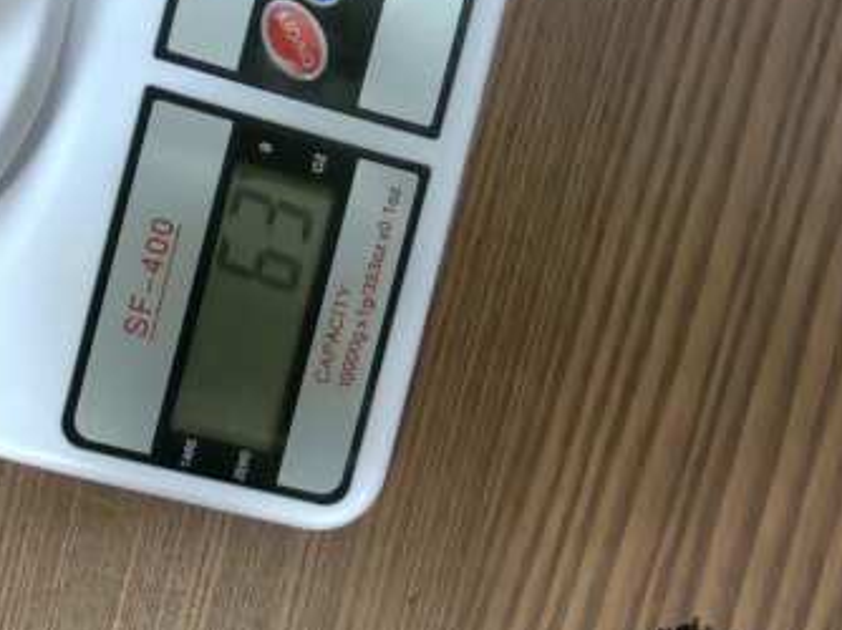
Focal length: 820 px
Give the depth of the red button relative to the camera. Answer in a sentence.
The camera sees the red button at a depth of 0.152 meters.
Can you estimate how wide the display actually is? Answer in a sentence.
The true width of the display is 0.021 meters.
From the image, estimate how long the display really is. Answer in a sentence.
The true length of the display, not its pixel size, is 0.051 meters.
